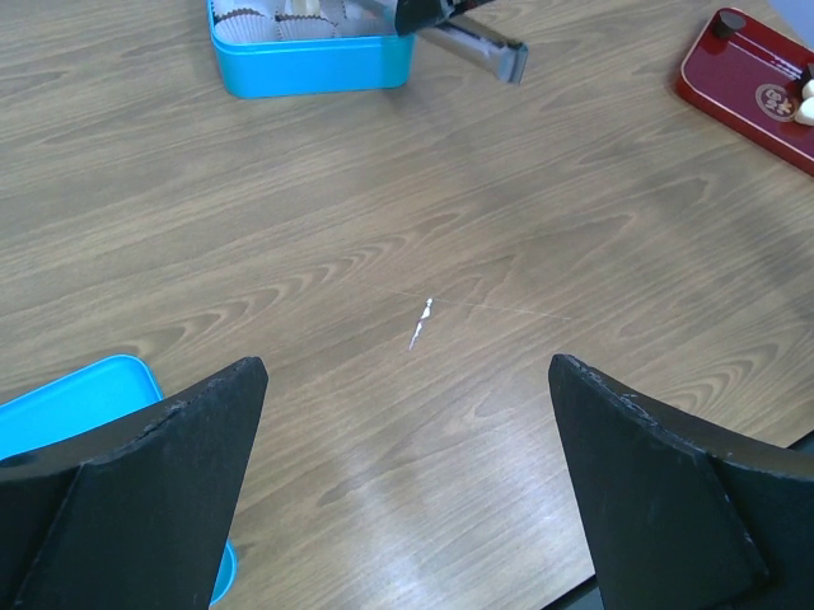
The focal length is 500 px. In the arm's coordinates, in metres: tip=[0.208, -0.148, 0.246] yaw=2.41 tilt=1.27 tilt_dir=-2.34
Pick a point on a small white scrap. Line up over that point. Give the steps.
Small white scrap: pixel (427, 308)
Going straight down, the gripper lands at: (368, 454)
Gap right in the image ≈ 0.046 m
Gap up in the image ≈ 0.121 m
Image right, in the arm's axes = (cos(yaw), sin(yaw)) = (cos(2.41), sin(2.41)) = (-0.744, 0.668)
Image up, in the arm's axes = (-sin(yaw), cos(yaw)) = (-0.668, -0.744)
Move = gap right × image right + gap up × image up = 0.046 × (-0.744, 0.668) + 0.121 × (-0.668, -0.744) = (-0.115, -0.059) m
New position = tip + move = (0.208, -0.148) + (-0.115, -0.059) = (0.093, -0.207) m
Length of the move = √((-0.115)² + (-0.059)²) = 0.129 m
Lined up before moving (within 0.02 m)? 0.129 ≥ 0.02, so no
